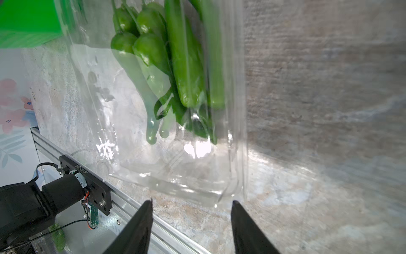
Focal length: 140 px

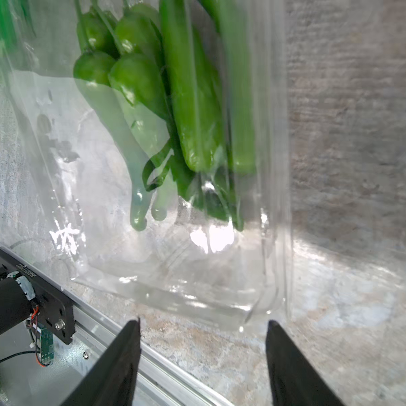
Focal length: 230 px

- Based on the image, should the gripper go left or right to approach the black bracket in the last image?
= left
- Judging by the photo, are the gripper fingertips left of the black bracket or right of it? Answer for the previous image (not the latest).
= right
